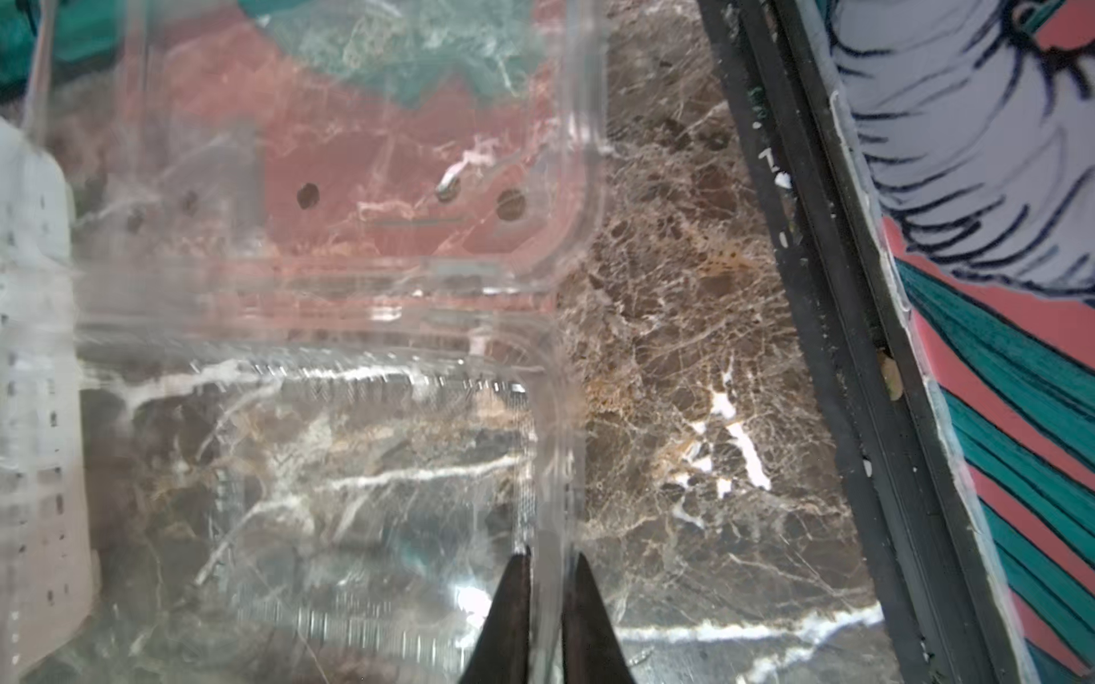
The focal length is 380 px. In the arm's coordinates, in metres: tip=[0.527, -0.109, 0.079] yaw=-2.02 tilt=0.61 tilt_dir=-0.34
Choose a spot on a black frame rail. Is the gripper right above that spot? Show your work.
Black frame rail: at (829, 296)
Where the gripper would land: (555, 509)
Gap right in the image ≈ 0.115 m
Gap up in the image ≈ 0.081 m
Image right, in the arm's axes = (cos(yaw), sin(yaw)) = (cos(-2.02), sin(-2.02)) = (-0.434, -0.901)
Image up, in the arm's axes = (-sin(yaw), cos(yaw)) = (0.901, -0.434)
Move = gap right × image right + gap up × image up = 0.115 × (-0.434, -0.901) + 0.081 × (0.901, -0.434) = (0.023, -0.139) m
Target = tip + move = (0.527, -0.109) + (0.023, -0.139) = (0.550, -0.248) m
Distance to move = √(0.023² + (-0.139)²) = 0.141 m
Lined up (within 0.02 m)? 0.141 ≥ 0.02, so no
